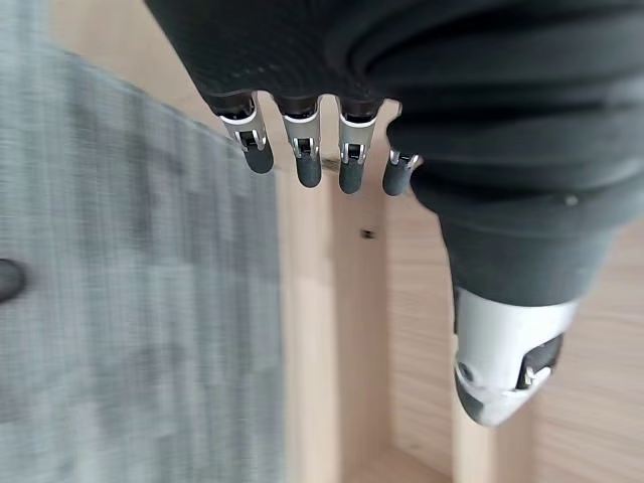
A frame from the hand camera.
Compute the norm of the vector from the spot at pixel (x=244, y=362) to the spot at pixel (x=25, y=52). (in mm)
643 millimetres.
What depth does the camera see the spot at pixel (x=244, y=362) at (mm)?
710 millimetres.
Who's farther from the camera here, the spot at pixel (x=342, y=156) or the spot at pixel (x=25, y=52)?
The spot at pixel (x=25, y=52).
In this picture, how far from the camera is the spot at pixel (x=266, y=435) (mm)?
750 millimetres.
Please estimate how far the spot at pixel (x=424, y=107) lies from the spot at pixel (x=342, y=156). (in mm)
118 millimetres.
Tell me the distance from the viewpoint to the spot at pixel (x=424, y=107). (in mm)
54 millimetres.
